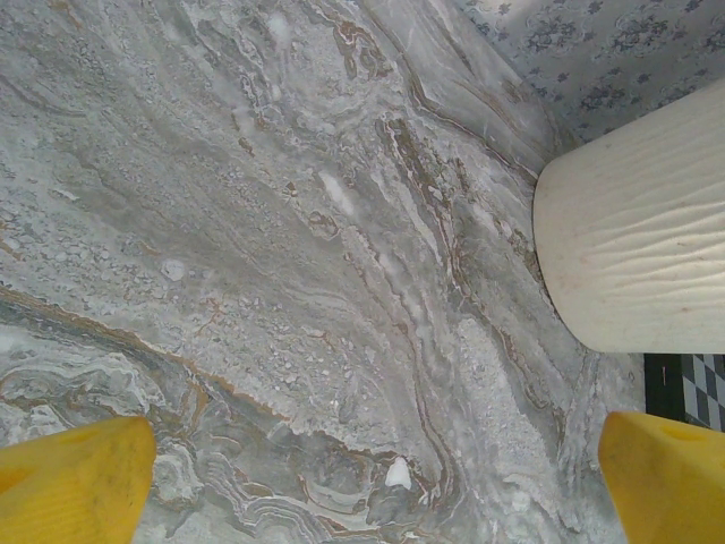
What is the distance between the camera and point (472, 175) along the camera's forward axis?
385 mm

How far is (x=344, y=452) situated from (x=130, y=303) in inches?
5.47

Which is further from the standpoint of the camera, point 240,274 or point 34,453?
point 240,274

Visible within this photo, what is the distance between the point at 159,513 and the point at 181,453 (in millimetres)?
25

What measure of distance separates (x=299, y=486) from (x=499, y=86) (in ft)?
1.324

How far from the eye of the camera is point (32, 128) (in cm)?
18.5

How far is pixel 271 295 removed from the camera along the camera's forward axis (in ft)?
0.791

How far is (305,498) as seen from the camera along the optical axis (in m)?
0.230

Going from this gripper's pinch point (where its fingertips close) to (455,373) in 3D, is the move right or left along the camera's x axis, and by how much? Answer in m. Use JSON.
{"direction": "right", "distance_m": 0.063}

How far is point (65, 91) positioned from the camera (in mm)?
195

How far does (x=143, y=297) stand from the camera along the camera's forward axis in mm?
200

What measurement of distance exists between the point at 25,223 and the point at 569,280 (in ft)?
1.298

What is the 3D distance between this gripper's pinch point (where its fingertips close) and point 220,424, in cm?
14.3

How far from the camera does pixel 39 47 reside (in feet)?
0.630

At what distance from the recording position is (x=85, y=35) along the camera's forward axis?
205 millimetres

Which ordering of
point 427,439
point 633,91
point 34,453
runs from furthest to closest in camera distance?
1. point 633,91
2. point 427,439
3. point 34,453

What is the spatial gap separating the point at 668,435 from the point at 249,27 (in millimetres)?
286

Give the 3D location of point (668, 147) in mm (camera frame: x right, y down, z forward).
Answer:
(236, -98, 344)

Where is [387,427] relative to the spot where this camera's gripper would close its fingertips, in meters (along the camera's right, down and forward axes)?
(0.011, 0.061, 0.181)

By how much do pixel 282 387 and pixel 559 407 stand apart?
28.1 cm

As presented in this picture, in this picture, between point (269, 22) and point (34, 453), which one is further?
point (269, 22)

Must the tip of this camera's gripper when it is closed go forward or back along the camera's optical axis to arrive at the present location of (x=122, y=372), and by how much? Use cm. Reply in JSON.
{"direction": "forward", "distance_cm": 9.6}

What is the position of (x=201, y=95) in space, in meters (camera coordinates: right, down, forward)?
(-0.089, -0.095, 0.237)

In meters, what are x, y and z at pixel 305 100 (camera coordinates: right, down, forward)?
(-0.040, -0.109, 0.282)

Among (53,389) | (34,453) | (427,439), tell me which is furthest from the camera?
(427,439)

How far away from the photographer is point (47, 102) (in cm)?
19.0

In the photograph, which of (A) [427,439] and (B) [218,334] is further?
(A) [427,439]
